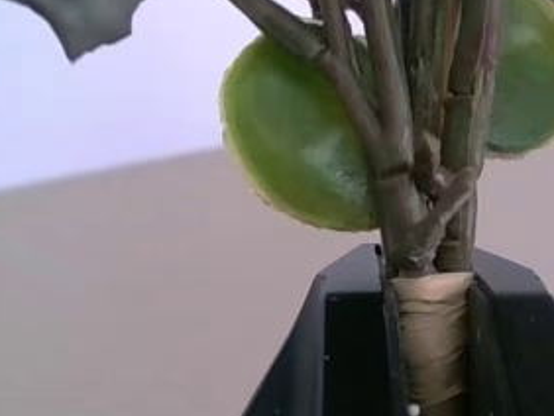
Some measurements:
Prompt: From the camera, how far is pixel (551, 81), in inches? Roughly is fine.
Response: 3

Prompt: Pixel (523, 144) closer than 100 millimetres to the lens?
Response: yes

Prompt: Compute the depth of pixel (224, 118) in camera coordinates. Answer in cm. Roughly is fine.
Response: 9

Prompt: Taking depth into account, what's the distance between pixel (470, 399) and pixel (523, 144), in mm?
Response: 29

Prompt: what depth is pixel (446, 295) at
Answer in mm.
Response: 86

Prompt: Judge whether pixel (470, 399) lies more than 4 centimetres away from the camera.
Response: yes

